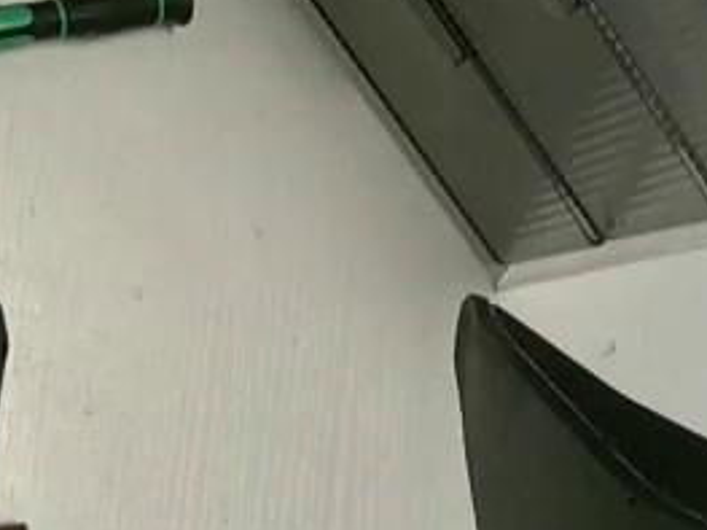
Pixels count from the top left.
What depth does the camera see the surface at (116,270) at? In cm, please. Write numbers in words.
Answer: thirty-four centimetres
Does the surface at (194,402) appear deeper in the image than the surface at (654,402)? (Y/N)
Answer: N
Calculate the distance from the surface at (595,208) to the surface at (654,402). In cm, please. Write numbers in words.
Answer: fourteen centimetres
